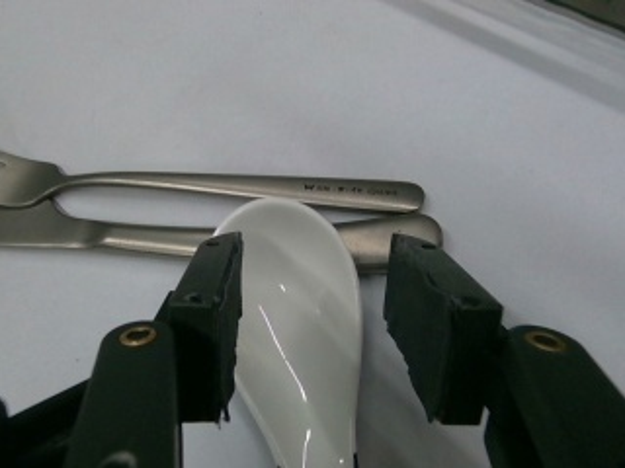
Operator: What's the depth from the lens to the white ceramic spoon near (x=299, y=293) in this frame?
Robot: 0.106 m
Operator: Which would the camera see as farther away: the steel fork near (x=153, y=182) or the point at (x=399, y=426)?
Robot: the steel fork near (x=153, y=182)
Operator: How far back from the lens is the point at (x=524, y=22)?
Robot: 0.168 m
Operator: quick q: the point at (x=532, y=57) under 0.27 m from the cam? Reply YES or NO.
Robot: YES
